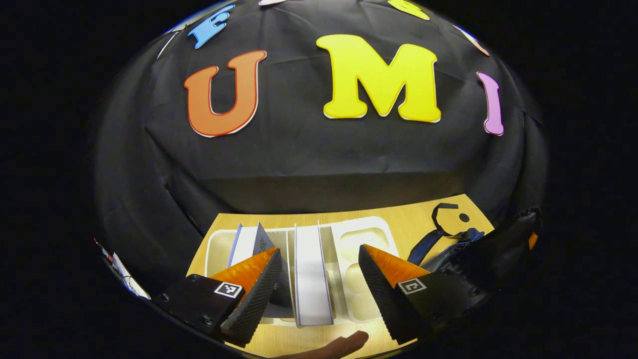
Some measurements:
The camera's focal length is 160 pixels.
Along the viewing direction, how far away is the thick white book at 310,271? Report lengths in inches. The camera is 5.5 inches from the thick white book at 310,271.
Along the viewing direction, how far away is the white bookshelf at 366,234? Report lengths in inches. The camera is 10.0 inches from the white bookshelf at 366,234.
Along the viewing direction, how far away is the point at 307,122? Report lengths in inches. The camera is 14.7 inches from the point at 307,122.
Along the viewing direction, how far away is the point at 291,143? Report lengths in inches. The camera is 15.8 inches from the point at 291,143.
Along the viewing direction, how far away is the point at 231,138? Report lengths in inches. The camera is 15.4 inches from the point at 231,138.
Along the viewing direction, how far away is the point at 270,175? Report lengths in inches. The camera is 17.7 inches from the point at 270,175.
